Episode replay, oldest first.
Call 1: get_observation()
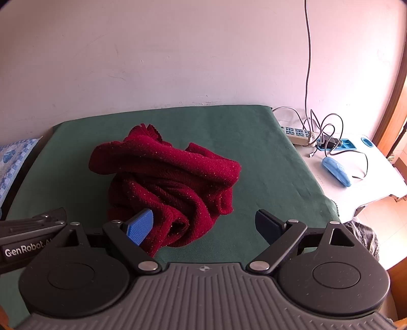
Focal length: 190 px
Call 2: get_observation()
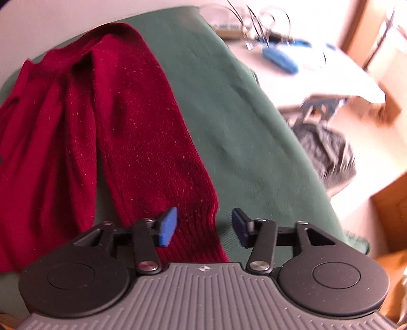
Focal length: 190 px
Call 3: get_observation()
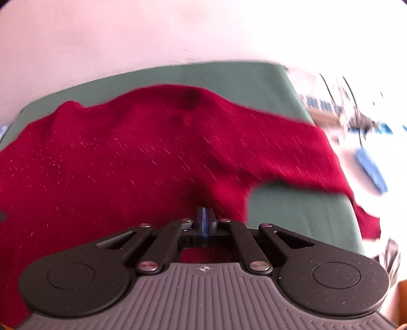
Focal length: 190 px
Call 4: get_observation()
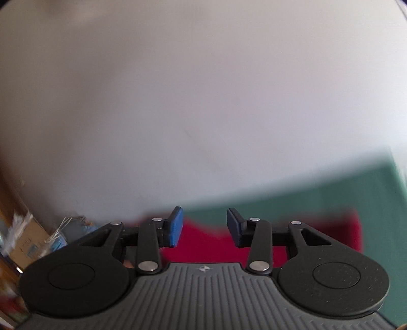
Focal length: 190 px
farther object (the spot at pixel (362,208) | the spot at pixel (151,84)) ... the spot at pixel (151,84)
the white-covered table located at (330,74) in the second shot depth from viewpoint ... 47.8 centimetres
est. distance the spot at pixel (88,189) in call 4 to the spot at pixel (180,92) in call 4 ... 58.2 centimetres
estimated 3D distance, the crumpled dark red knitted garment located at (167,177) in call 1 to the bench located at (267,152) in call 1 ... 28.3 centimetres
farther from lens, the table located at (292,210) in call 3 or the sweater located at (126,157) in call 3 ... the sweater
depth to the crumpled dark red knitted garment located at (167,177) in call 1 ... 23.8 centimetres
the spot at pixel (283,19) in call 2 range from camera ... 56.4 centimetres
